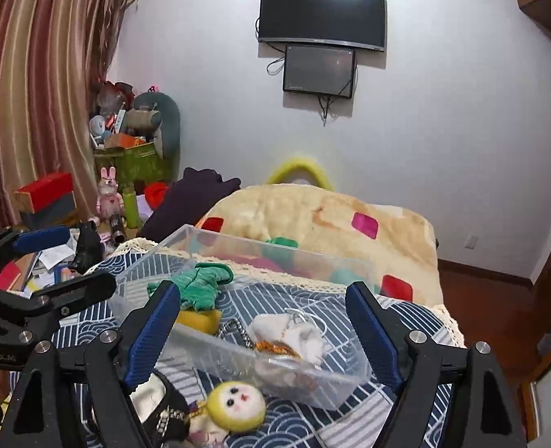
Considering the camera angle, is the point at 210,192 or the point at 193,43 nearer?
the point at 210,192

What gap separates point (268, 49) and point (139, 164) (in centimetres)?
110.1

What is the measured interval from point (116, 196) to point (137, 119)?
2.831ft

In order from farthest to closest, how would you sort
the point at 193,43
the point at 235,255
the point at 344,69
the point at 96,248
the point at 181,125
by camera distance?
the point at 181,125
the point at 193,43
the point at 344,69
the point at 96,248
the point at 235,255

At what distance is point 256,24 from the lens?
1.20 meters

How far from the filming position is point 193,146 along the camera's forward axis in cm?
169.7

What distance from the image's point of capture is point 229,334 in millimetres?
263

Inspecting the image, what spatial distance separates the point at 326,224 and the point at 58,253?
903mm

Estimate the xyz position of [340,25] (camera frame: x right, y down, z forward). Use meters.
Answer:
(0.379, -1.084, 1.033)

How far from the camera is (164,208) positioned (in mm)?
783

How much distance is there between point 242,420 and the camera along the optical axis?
149 millimetres

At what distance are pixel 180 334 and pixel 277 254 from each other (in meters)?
0.17

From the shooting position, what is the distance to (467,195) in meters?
1.27

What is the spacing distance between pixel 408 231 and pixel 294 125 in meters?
1.00

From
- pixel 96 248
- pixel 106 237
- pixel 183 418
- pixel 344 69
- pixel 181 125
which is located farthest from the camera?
pixel 181 125

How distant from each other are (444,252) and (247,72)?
70.33 inches

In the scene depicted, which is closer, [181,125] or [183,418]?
[183,418]

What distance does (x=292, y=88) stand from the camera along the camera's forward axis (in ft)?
4.20

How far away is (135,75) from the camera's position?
1549 millimetres

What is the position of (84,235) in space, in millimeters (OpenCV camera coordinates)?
(-615, 40, 642)

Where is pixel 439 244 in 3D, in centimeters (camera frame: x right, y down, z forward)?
(114.0, 14.2, 147.1)

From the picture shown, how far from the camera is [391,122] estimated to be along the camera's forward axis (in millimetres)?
1262
